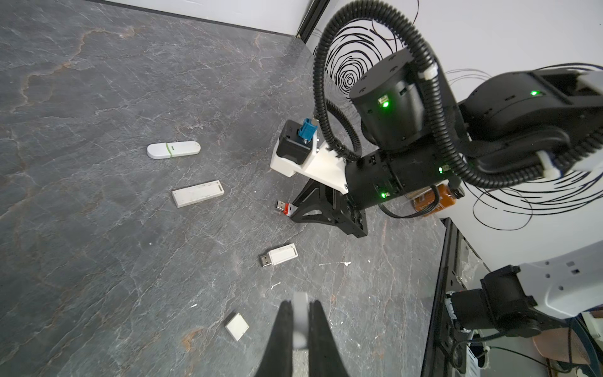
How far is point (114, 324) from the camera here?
0.172 metres

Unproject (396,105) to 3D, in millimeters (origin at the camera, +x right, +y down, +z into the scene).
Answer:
(79, -65, 171)

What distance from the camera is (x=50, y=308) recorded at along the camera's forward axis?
0.158 meters

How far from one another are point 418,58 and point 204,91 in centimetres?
31.3

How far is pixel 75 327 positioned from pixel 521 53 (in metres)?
0.809

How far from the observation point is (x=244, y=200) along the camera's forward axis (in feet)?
0.956

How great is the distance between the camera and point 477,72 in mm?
508

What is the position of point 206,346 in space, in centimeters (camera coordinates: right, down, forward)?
(-8.7, 13.7, 19.8)

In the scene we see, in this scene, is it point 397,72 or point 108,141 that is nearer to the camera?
point 397,72

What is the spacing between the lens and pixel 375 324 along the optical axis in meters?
0.318

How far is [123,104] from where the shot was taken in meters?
0.259

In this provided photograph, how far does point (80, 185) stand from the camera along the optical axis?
20.1cm

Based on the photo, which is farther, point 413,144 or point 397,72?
point 413,144

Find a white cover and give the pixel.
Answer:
(300,299)

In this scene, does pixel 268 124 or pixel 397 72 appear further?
pixel 268 124

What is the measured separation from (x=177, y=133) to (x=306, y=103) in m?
0.311

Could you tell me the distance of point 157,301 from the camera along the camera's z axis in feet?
0.634
